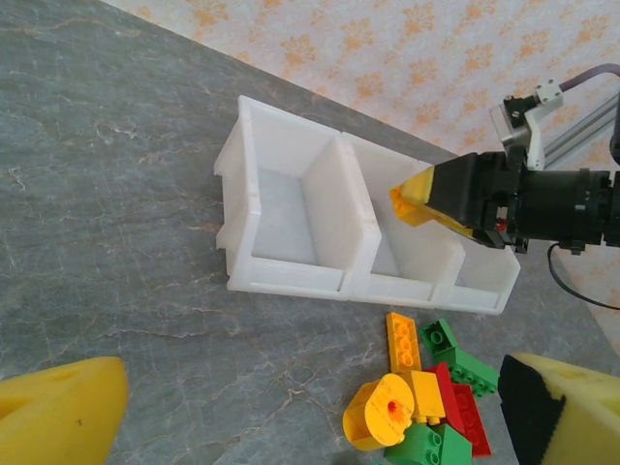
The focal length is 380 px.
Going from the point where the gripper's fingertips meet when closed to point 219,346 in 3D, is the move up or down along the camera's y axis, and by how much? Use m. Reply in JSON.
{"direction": "down", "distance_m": 0.054}

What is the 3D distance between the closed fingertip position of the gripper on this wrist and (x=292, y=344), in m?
0.249

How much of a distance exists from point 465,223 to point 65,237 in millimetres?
312

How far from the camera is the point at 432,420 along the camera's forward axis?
1.082ft

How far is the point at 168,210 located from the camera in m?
0.344

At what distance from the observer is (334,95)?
2.116ft

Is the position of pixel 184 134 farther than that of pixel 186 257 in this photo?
Yes

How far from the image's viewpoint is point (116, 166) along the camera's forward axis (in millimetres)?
341

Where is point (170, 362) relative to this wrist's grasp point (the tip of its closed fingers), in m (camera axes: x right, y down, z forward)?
(-0.099, 0.058, 0.180)

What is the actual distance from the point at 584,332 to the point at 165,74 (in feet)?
2.481

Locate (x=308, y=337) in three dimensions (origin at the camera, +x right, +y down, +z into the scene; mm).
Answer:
(3, 95, 346)

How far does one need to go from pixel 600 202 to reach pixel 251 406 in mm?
295

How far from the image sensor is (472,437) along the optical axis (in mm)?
350

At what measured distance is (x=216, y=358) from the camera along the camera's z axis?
292mm

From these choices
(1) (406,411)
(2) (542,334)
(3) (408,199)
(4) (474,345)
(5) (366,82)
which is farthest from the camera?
(5) (366,82)

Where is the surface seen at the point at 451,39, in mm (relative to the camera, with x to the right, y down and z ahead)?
(237, -313, 609)

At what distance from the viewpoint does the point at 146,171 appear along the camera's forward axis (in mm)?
355

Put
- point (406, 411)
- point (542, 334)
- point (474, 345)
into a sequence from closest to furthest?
point (406, 411) < point (474, 345) < point (542, 334)

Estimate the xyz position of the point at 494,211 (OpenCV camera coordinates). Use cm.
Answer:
(15.2, -1.8, 30.4)

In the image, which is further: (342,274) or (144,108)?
(144,108)

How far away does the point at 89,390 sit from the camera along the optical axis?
0.264ft

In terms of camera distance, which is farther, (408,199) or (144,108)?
(144,108)

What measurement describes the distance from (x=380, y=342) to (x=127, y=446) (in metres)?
0.243

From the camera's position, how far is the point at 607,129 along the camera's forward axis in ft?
2.536

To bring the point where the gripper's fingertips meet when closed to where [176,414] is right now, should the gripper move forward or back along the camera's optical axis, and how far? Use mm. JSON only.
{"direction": "forward", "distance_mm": 163}

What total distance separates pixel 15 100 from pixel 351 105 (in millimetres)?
488

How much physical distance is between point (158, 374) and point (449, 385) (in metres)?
0.262
